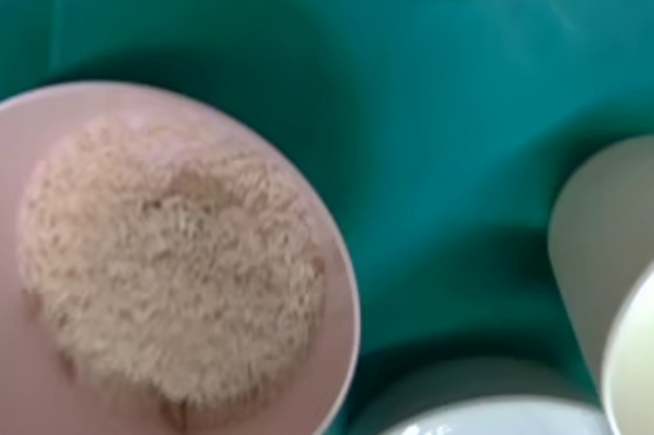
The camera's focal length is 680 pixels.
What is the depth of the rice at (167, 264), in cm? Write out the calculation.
Physical span ~ 9.6 cm
Opposite edges: (30, 184), (309, 347)
Span in the image = sqrt((309 - 30)**2 + (347 - 184)**2) = 323 px
Depth = focal length * physical span / span in the image = 680 * 9.6 / 323 = 20.2 cm
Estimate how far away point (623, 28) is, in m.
0.189
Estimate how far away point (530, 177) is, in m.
0.205
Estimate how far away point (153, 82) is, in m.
0.197
